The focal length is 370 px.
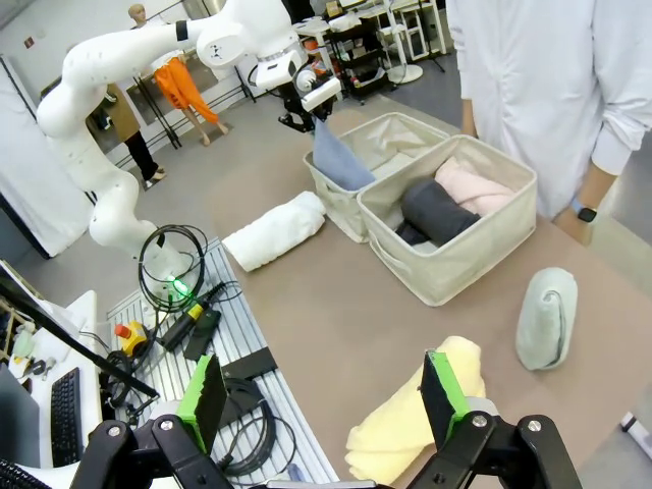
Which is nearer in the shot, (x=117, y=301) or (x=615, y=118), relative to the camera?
(x=615, y=118)

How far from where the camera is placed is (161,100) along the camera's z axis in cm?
378.5

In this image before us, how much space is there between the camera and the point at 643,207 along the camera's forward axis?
4.852ft

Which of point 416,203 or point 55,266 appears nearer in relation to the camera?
point 416,203

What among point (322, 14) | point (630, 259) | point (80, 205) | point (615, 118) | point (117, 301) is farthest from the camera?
point (80, 205)

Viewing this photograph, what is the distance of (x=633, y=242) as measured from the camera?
4.554ft

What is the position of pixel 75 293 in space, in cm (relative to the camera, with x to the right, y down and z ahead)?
(-207.9, 34.2, 256.1)

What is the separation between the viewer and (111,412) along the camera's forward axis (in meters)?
0.86

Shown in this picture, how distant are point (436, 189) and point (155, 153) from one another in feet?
13.98

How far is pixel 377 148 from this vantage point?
35.92 inches

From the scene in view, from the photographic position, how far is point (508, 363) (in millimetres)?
516

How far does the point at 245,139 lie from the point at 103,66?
2931 millimetres

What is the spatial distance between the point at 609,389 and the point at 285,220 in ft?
2.32

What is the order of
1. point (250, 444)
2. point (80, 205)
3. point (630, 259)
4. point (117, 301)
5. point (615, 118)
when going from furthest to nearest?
point (80, 205)
point (117, 301)
point (630, 259)
point (250, 444)
point (615, 118)

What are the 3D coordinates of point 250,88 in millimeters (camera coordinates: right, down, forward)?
(-904, -1949, 4020)

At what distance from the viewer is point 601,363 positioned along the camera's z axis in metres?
0.45

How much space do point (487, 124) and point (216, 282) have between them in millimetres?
854

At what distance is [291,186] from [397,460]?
0.77 metres

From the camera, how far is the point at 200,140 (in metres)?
3.87

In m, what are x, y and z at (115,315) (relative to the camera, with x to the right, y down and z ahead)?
(-0.724, 0.215, 1.115)

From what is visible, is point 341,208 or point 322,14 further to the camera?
point 322,14

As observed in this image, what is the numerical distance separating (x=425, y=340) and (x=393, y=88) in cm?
312.8

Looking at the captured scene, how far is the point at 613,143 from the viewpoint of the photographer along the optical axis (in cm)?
51.6
